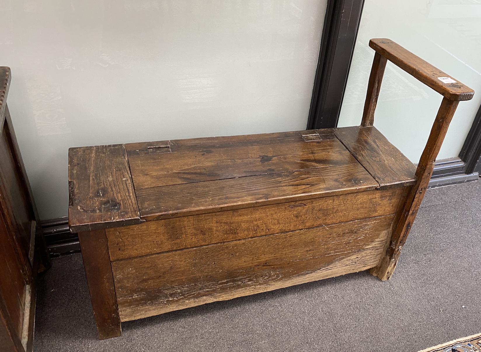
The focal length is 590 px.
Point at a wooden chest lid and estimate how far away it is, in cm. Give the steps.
Location: (225, 173)
Endpoints: (71, 190), (403, 156)
Size in the image = √((403 - 71)² + (190 - 156)²) = 334 px
Physical size ≈ 107.5 cm
Distance = focal length × physical size / size in the image = 590 × 107.5 / 334 = 189.9 cm
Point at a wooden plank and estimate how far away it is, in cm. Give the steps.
Location: (247, 223)
Endpoints: (110, 245), (399, 199)
Size in the image = √((399 - 110)² + (245 - 199)²) = 293 px
Physical size ≈ 91.4 cm
Distance = focal length × physical size / size in the image = 590 × 91.4 / 293 = 184.0 cm
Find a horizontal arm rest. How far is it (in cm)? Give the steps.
Location: (422, 69)
Endpoints: (371, 40), (470, 98)
Size in the image = √((470 - 371)² + (98 - 40)²) = 115 px
Physical size ≈ 37.2 cm
Distance = focal length × physical size / size in the image = 590 × 37.2 / 115 = 190.9 cm
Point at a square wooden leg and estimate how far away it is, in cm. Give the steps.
Location: (100, 283)
Endpoints: (91, 231), (110, 337)
Size in the image = √((110 - 91)² + (337 - 231)²) = 108 px
Physical size ≈ 33.0 cm
Distance = focal length × physical size / size in the image = 590 × 33.0 / 108 = 180.3 cm
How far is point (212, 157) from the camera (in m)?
1.97
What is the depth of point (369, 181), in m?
1.91
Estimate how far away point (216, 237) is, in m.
1.84
